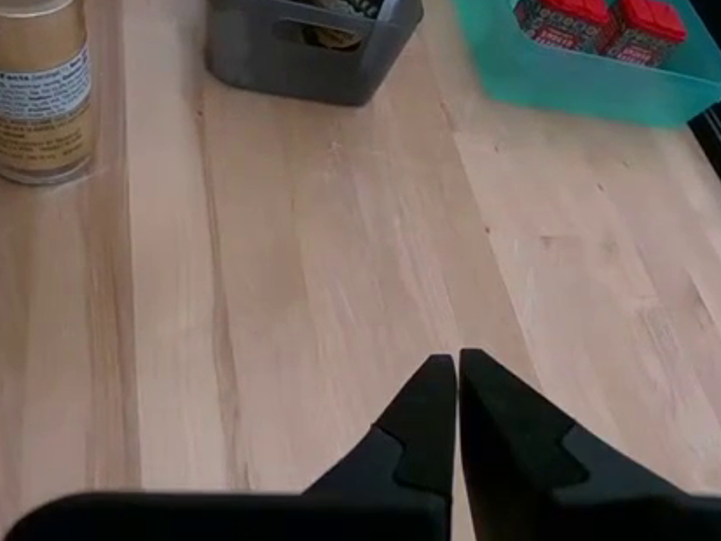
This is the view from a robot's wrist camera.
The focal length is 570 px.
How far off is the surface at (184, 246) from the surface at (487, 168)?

23.8 centimetres

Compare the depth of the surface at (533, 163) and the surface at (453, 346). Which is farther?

the surface at (533, 163)

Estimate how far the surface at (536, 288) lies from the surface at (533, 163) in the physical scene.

12.4 centimetres

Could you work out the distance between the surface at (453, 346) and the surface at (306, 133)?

17.8 centimetres

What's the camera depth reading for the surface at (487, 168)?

44.1 centimetres

